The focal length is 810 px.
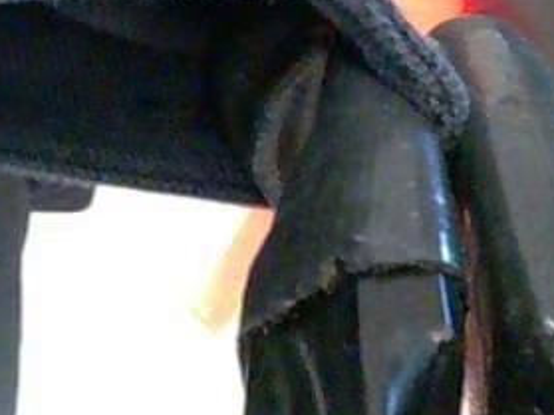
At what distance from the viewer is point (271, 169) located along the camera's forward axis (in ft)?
0.286

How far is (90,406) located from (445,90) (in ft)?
2.248

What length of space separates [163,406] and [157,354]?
0.148 feet

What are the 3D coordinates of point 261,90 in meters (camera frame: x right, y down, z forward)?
(-0.002, -0.013, 0.086)

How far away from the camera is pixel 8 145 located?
8.2cm

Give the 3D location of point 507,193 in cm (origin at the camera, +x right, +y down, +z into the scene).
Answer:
(1.8, -0.1, 6.3)

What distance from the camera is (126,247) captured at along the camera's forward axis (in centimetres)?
77.3

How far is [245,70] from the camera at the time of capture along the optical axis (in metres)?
0.090

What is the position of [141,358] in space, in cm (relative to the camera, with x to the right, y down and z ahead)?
(-11.9, 13.1, 73.2)

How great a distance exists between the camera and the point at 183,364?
735mm

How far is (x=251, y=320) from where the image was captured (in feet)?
0.202

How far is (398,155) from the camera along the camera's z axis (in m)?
0.063

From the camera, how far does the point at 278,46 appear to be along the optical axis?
0.084m

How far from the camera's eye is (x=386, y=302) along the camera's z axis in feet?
0.189
